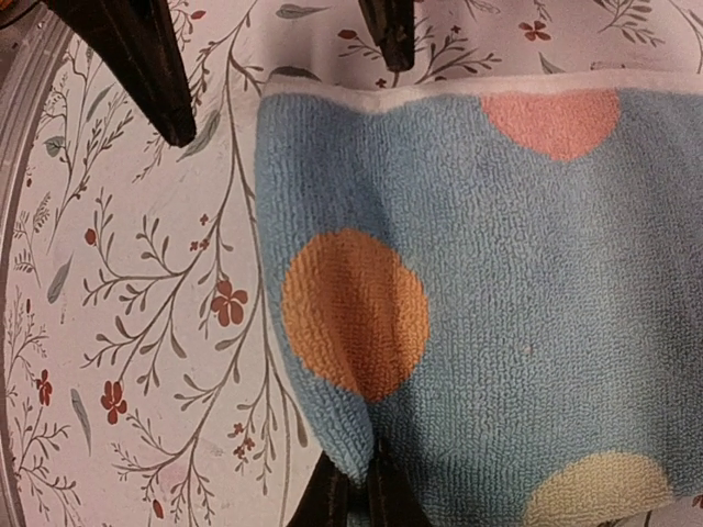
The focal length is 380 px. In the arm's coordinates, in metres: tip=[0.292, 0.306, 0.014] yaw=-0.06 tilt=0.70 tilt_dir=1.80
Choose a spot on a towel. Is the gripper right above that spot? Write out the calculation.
Towel: pixel (481, 246)
Where the gripper would land: (358, 452)
Gap right in the picture ≈ 0.036 m
Gap up in the picture ≈ 0.054 m
Picture right, in the arm's axes = (cos(yaw), sin(yaw)) = (cos(-0.06), sin(-0.06)) = (0.998, -0.060)
Picture up, in the arm's axes = (-sin(yaw), cos(yaw)) = (0.060, 0.998)
Move = gap right * picture right + gap up * picture up = 0.036 * (0.998, -0.060) + 0.054 * (0.060, 0.998) = (0.039, 0.052) m
Target = tip + move = (0.292, 0.306) + (0.039, 0.052) = (0.331, 0.358) m
Distance to move = sqrt(0.039^2 + 0.052^2) = 0.065 m
Lined up (within 0.02 m)? 0.065 >= 0.02, so no
